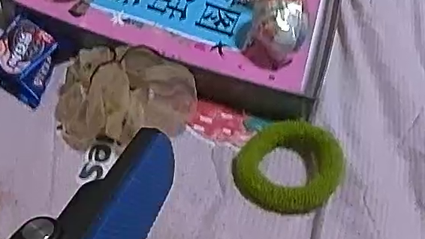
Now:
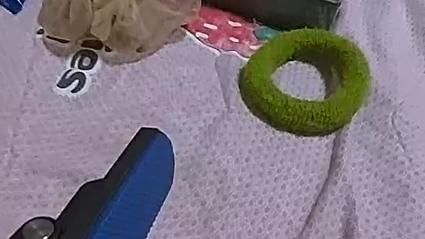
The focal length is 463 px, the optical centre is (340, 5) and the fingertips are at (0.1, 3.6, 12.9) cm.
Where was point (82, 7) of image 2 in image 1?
[97, 111]
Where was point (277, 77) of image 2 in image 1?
[264, 164]
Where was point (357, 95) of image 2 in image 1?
[332, 180]
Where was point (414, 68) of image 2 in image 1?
[385, 150]
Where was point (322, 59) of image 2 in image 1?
[303, 147]
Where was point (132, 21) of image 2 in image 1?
[140, 123]
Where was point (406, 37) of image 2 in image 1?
[378, 121]
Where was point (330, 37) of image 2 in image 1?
[309, 128]
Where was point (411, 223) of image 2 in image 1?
out of view
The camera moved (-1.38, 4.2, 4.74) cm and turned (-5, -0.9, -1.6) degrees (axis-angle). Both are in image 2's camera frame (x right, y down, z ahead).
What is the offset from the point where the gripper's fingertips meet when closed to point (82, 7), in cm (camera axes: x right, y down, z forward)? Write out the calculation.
Match in image 1: (97, 111)
Lens distortion: too large to triangulate
Depth ≈ 23.9 cm
Right of the camera ≈ -14.9 cm
Down from the camera ≈ 0.1 cm
Offset = (right, down, depth) − fingertips = (-14.9, 0.1, 23.9) − (0.1, 3.6, 12.9) = (-15.0, -3.5, 11.0) cm
Would the fingertips close on that exact spot? no
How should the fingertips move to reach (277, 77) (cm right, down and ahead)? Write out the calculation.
Match in image 1: (264, 164)
Lens distortion: too large to triangulate
Depth ≈ 28.8 cm
Right of the camera = (x − centre x) × depth ÷ focal length = (277 − 340) × 28.8 ÷ 463 = -3.9 cm
Down from the camera = (y − centre y) × depth ÷ focal length = (77 − 5) × 28.8 ÷ 463 = 4.5 cm
Offset = (right, down, depth) − fingertips = (-3.9, 4.5, 28.8) − (0.1, 3.6, 12.9) = (-4.0, 0.9, 15.9) cm
Would the fingertips close on that exact spot? no
